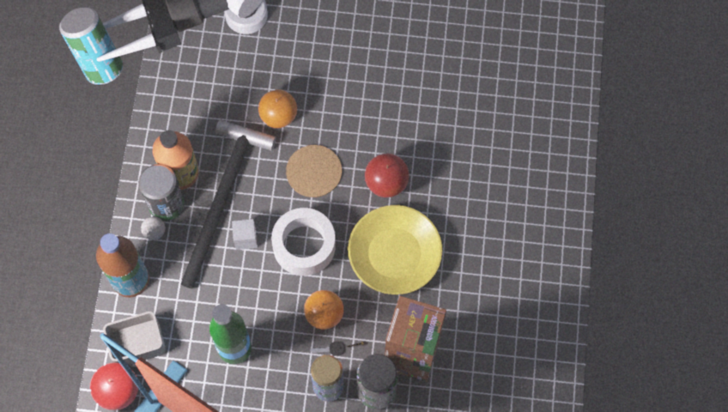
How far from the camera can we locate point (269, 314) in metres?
2.33

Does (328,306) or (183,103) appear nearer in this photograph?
(328,306)

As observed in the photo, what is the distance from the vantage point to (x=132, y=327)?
2315mm

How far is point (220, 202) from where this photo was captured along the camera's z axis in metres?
2.37

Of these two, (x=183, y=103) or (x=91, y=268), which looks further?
(x=91, y=268)

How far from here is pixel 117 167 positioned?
3231mm

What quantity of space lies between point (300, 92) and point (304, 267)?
367mm

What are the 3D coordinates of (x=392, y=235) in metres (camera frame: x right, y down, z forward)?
(0.052, 0.054, 2.374)

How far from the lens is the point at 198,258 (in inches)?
91.98

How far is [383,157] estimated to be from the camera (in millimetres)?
2358

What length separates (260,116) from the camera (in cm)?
242.1

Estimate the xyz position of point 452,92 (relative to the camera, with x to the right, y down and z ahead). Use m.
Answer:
(0.169, -0.216, 2.478)

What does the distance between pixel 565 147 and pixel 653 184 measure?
853mm

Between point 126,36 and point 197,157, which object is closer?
point 197,157

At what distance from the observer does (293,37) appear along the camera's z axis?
8.257 feet

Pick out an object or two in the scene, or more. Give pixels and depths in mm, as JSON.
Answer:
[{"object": "block", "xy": [244, 234], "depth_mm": 2322}, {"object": "box", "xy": [414, 337], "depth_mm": 2102}]

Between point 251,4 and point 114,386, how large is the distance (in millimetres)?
682

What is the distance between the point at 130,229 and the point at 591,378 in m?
1.22
